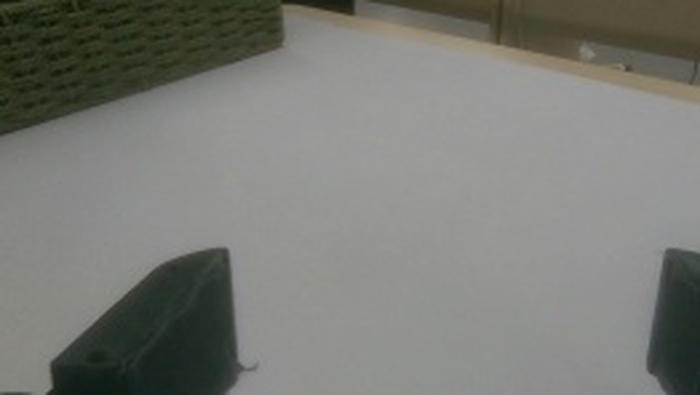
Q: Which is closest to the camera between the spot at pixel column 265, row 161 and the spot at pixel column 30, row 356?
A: the spot at pixel column 30, row 356
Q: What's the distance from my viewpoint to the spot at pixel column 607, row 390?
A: approx. 7.2 inches
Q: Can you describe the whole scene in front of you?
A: A plain, pale grey-white surface with a light wood-coloured edge fills most of the view, and a greenish-brown woven basket sits partly out of frame on it. My two dark gripper fingers are apart, with nothing between them but bare surface. Beyond the far edge there are brownish panels and a small whitish item that is hard to make out.
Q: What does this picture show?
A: It shows a pale, mostly empty tabletop with part of a woven basket on it, seen between the two dark fingers of a gripper.
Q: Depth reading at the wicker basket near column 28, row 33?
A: approx. 14.9 inches
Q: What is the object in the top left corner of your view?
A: It's a woven, wicker-style basket, only partly in view.
